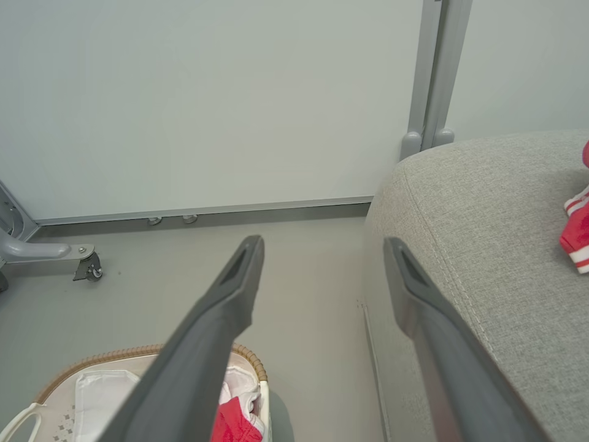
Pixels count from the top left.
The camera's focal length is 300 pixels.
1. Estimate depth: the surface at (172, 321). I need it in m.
0.649 meters.
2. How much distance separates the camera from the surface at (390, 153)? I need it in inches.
27.0 inches.
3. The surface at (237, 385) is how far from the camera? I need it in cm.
41.0 centimeters.
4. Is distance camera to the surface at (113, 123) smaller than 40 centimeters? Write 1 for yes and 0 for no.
0
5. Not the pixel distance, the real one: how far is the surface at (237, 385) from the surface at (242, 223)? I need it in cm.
52.6 centimeters.
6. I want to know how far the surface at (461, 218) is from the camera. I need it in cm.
26.3 centimeters.
